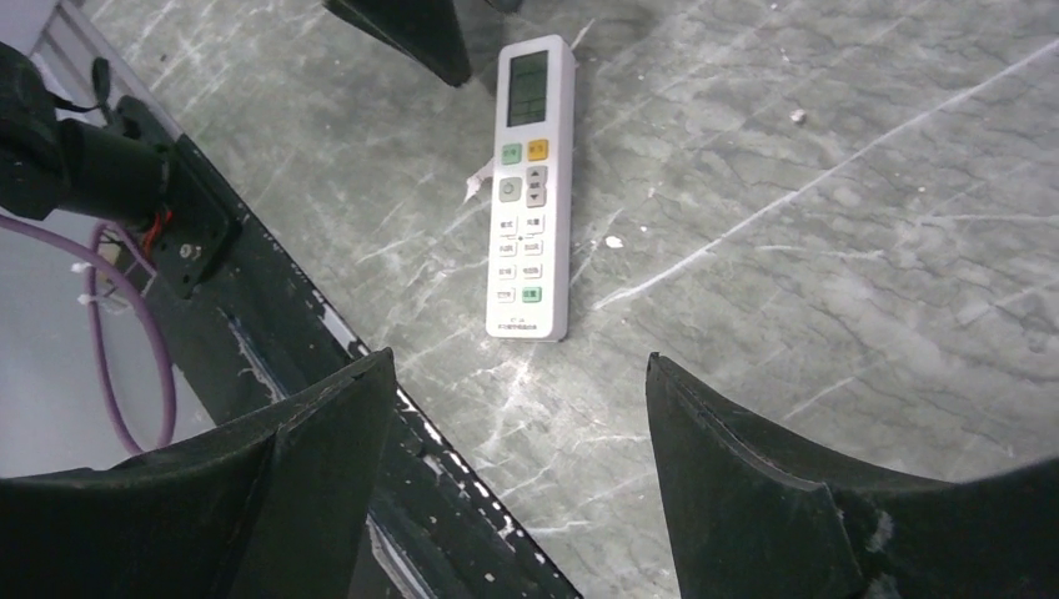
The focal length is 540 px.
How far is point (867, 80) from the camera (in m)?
0.220
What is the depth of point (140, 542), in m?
0.056
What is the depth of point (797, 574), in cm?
6.2
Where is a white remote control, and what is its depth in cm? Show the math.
Pixel: (527, 305)
Endpoints: (526, 338), (537, 39)
Apparent size = √((537 − 526)² + (338 − 39)²) = 299 px
Actual size ≈ 14.8 cm
Depth = focal length × actual size ÷ apparent size = 540 × 14.8 ÷ 299 = 26.7 cm
